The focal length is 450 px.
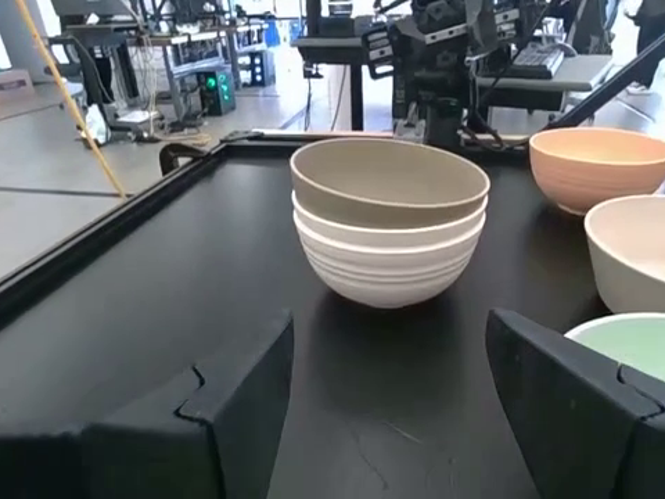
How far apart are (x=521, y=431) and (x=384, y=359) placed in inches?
9.41

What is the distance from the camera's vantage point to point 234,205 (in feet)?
1.908

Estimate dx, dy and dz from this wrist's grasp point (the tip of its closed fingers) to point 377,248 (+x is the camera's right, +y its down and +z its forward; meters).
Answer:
(0.016, -0.020, 0.198)

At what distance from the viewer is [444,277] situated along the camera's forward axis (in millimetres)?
326

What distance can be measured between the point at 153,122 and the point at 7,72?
8.618 ft

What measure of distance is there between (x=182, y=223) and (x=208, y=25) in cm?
548.6

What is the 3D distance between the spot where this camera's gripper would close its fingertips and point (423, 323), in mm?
256

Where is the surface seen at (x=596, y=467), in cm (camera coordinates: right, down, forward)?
(3.9, 3.3, 6.4)

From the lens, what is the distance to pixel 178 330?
0.365 m

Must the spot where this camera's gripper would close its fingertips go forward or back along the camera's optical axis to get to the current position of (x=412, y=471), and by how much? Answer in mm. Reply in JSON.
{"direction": "forward", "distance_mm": 134}

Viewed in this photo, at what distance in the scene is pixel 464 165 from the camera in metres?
0.363

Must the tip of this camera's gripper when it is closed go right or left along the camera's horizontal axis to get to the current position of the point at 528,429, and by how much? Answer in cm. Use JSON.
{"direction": "right", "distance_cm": 2.3}

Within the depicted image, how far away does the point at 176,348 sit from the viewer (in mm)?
345

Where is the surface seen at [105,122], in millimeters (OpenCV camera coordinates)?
(-2251, -1260, 4538)

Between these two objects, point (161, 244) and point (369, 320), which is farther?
point (161, 244)

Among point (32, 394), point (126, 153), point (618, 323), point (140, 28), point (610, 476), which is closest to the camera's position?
point (610, 476)

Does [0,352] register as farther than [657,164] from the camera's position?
No

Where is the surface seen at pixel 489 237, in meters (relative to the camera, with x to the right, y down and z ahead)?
(0.168, -0.012, 0.473)

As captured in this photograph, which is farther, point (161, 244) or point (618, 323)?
point (161, 244)

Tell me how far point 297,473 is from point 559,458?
202 mm

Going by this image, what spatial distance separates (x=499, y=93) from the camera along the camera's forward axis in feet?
3.328

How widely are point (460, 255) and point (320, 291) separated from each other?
0.139 meters

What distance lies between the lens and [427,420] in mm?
272

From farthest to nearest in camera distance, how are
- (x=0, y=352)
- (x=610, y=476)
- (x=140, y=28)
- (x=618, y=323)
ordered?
1. (x=140, y=28)
2. (x=0, y=352)
3. (x=618, y=323)
4. (x=610, y=476)

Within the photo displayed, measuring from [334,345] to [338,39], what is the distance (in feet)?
3.585

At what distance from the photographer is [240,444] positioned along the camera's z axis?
7.0cm

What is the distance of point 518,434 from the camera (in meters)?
0.089
